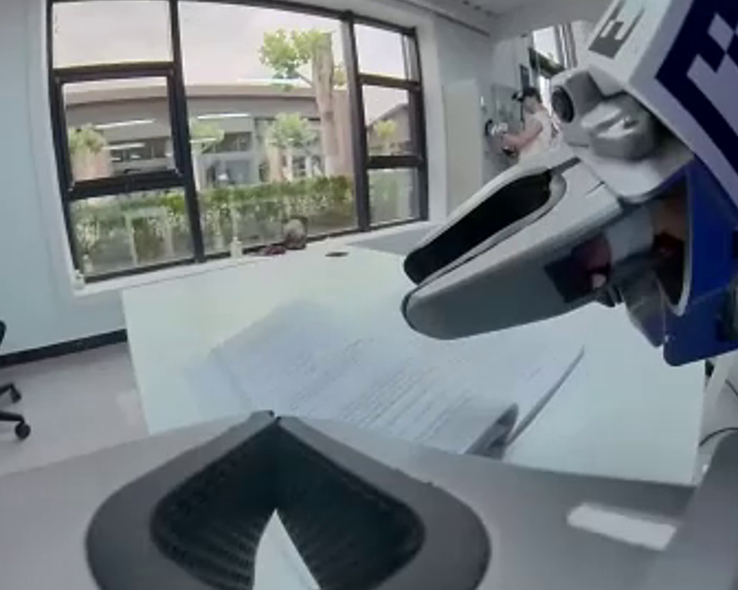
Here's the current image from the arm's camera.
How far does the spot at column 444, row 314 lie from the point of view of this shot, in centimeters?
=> 15.5 centimeters
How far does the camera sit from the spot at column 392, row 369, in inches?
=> 12.9 inches
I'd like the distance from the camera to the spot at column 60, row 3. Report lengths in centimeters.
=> 108.9 centimeters
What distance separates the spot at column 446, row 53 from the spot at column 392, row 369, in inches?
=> 155.6 inches
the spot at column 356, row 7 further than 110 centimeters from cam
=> yep
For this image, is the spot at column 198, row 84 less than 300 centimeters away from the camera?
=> yep
